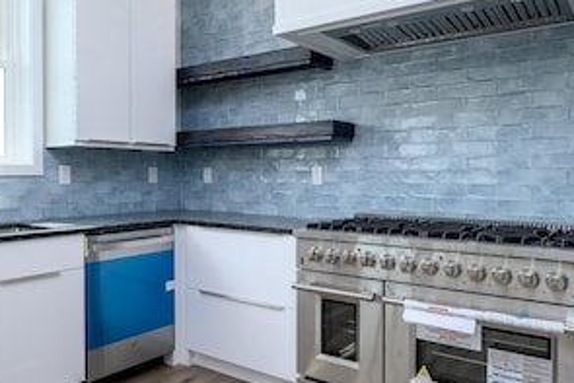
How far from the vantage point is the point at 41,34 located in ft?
9.98

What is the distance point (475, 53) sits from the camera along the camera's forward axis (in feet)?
8.97

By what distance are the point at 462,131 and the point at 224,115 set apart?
171 centimetres

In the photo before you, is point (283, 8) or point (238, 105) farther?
point (238, 105)

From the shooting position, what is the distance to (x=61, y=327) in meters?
2.56

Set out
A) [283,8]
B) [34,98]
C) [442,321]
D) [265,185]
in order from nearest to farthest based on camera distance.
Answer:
[442,321] → [283,8] → [34,98] → [265,185]

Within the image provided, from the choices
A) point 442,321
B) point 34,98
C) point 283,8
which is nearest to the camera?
point 442,321

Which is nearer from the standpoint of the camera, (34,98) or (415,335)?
(415,335)

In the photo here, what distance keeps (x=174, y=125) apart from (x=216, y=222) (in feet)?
3.31

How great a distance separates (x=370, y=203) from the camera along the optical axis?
3102 millimetres

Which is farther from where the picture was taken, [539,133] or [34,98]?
[34,98]

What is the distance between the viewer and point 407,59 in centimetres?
296

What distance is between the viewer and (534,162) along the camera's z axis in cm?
258

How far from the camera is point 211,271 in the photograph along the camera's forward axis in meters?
3.03

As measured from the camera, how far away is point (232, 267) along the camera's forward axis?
2.93m

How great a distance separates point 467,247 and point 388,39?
117cm

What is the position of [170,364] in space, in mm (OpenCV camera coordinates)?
(-734, 1069, 3200)

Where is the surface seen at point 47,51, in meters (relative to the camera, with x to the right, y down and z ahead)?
(-1.47, -0.86, 3.06)

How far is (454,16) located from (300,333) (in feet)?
5.42

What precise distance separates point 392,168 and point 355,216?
1.15 feet

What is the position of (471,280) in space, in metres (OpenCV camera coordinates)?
(0.72, 0.35, 2.12)

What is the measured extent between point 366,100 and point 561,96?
3.32ft

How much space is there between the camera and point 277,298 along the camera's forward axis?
2.76 metres
